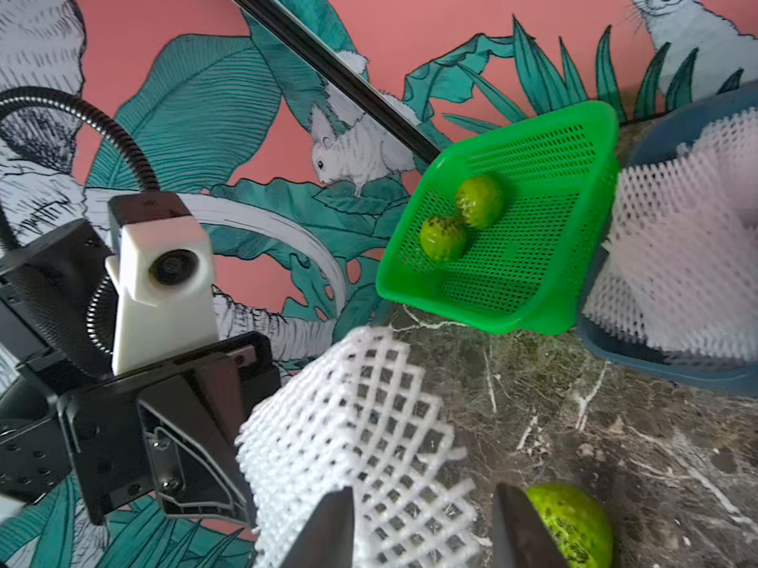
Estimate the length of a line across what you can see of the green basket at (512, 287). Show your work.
Actual span ≈ 26.8 cm
Opposite edges: (467, 324), (532, 118)
Span in pixels = √((532 - 467)² + (324 - 118)²) = 216 px
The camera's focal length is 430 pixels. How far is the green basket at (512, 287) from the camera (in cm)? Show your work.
Distance = focal length × actual span / span in pixels = 430 × 26.8 / 216 = 53.4 cm
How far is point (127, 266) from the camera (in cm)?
18.4
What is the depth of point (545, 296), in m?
0.39
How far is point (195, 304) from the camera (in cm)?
22.0
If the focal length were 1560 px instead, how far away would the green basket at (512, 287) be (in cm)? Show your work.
Distance = focal length × actual span / span in pixels = 1560 × 26.8 / 216 = 193.6 cm
